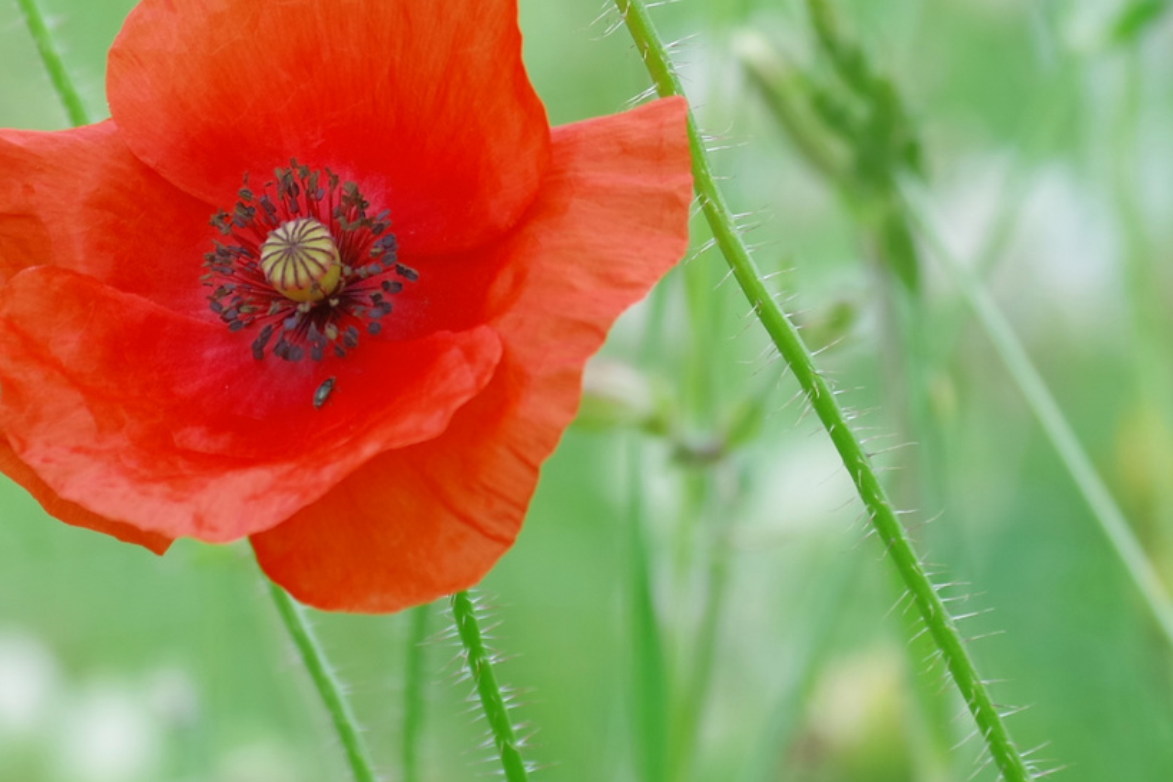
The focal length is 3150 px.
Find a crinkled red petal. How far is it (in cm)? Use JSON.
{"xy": [532, 387], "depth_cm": 26.4}
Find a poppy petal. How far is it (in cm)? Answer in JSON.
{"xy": [201, 406], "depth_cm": 30.3}
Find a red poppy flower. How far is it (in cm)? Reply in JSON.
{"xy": [311, 259], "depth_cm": 30.4}
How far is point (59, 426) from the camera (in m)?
0.278
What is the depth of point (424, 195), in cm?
30.4
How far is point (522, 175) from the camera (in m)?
0.282
